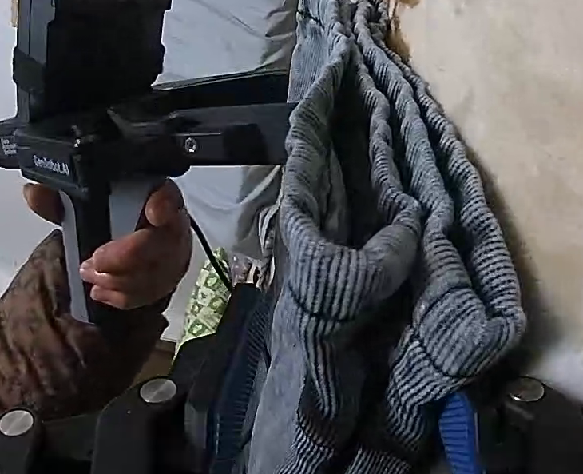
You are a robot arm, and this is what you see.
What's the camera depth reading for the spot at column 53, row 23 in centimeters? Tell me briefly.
Looks like 16.2 centimetres.
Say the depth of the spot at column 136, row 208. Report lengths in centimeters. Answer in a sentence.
It's about 19.9 centimetres away.
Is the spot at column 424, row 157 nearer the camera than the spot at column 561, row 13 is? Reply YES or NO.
NO.
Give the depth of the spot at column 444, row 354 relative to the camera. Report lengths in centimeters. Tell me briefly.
Estimated at 8.2 centimetres.
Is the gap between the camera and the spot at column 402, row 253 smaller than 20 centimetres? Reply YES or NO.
YES.
